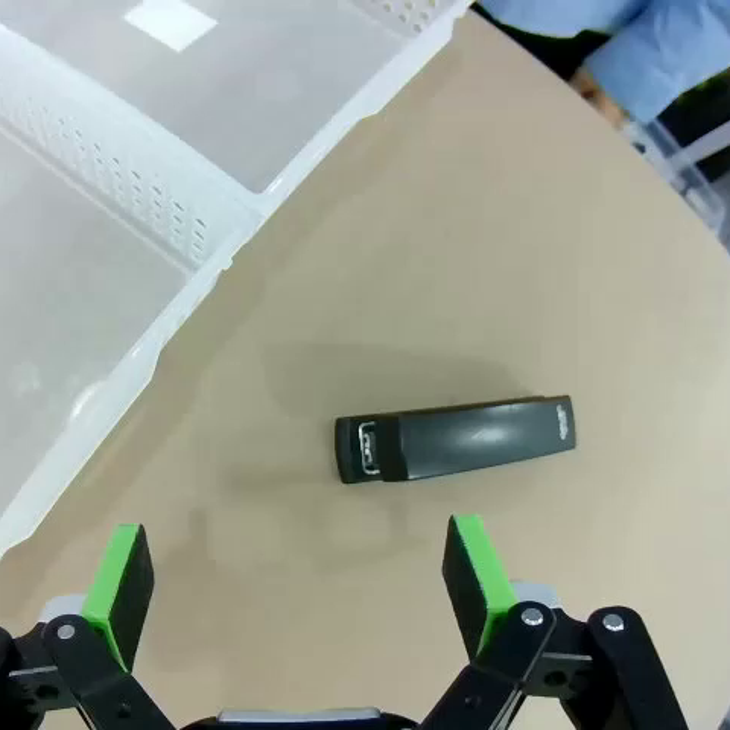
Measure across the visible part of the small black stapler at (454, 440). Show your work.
Physical size ≈ 2.7 cm
Endpoints: (451, 407), (458, 472)
Size in pixels = √((458 − 451)² + (472 − 407)²) = 65 px
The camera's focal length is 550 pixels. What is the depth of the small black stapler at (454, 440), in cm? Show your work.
Depth = focal length × physical size / size in pixels = 550 × 2.7 / 65 = 22.8 cm
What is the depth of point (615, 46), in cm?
35.0
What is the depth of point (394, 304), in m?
0.282
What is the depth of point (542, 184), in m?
0.310
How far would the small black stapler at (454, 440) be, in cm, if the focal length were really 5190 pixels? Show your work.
Depth = focal length × physical size / size in pixels = 5190 × 2.7 / 65 = 215.6 cm
